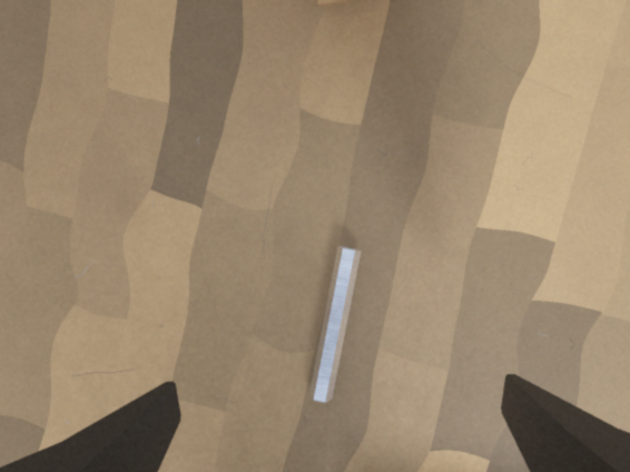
wrist image vertical delta from the gripper's centerline to the driver bit near (334, 323): up 5 mm
lateral and vertical fingertip move to the spot at (442, 51): right 40 mm; up 106 mm
jaws-to-spot at (10, 183) translation: left 140 mm; up 56 mm; forward 69 mm
depth of the driver bit near (334, 323): 144 mm
